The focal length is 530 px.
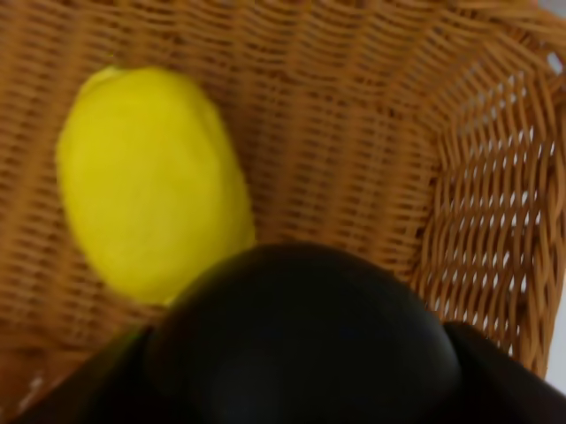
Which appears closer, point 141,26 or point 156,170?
point 156,170

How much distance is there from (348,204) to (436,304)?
0.058m

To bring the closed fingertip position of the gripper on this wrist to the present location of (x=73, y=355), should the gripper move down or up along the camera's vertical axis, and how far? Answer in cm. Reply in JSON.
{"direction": "down", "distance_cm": 2.7}

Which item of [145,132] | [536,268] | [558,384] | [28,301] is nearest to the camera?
[145,132]

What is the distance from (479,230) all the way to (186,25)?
148 mm

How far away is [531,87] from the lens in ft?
0.682

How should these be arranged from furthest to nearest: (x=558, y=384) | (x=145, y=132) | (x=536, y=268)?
(x=558, y=384), (x=536, y=268), (x=145, y=132)

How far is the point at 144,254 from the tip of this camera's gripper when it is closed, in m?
0.072

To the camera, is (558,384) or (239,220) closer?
(239,220)

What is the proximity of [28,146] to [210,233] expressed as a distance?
0.339 ft

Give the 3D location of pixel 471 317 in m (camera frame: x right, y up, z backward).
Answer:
(0.075, -0.040, -0.213)

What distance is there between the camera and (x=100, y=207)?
0.165 m

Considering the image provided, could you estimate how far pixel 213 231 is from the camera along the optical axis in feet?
0.560

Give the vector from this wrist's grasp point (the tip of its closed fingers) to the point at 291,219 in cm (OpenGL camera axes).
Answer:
(0.0, 2.9, -12.0)

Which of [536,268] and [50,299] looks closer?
[536,268]

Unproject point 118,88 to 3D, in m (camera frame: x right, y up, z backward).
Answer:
(-0.051, 0.040, -0.169)

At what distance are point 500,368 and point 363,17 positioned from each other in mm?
149

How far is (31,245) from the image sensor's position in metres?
0.223

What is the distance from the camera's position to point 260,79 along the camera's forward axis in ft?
0.779

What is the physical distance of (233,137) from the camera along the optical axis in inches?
9.33

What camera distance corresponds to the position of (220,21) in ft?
0.718

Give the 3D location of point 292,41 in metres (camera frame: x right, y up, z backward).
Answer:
(0.004, 0.072, -0.220)

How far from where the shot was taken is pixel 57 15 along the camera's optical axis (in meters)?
0.226

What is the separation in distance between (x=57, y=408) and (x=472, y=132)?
0.200 metres

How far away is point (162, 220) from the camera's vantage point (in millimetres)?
167

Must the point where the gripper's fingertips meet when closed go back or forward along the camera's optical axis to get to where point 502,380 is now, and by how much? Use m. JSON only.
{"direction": "back", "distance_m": 0.028}

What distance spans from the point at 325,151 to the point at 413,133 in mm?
43
